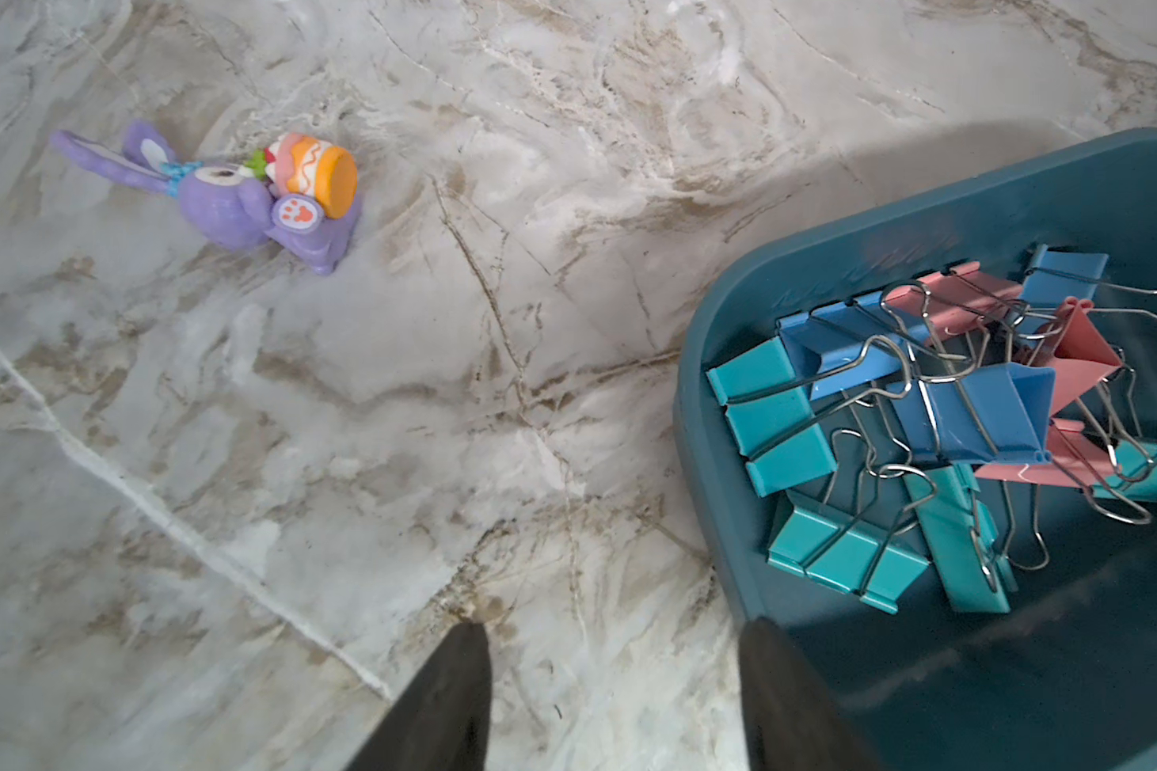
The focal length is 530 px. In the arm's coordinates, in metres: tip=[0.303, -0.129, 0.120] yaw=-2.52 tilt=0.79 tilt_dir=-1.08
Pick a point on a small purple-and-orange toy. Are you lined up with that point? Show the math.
Small purple-and-orange toy: pixel (252, 195)
Spot straight below the gripper: (580, 581)
Offset right in the picture ~ -0.118 m
Offset up in the picture ~ 0.120 m
Picture right, in the arm's axes = (cos(yaw), sin(yaw)) = (cos(-2.52), sin(-2.52)) = (-0.813, -0.582)
Picture up, in the arm's axes = (-sin(yaw), cos(yaw)) = (0.582, -0.813)
Move = offset right * picture right + offset up * picture up = -0.118 * (-0.813, -0.582) + 0.120 * (0.582, -0.813) = (0.166, -0.029) m
Goal = tip + move = (0.303, -0.129) + (0.166, -0.029) = (0.469, -0.158) m
Length of the move = sqrt(0.166**2 + (-0.029)**2) = 0.169 m
Lined up (within 0.02 m)? 0.169 >= 0.02, so no
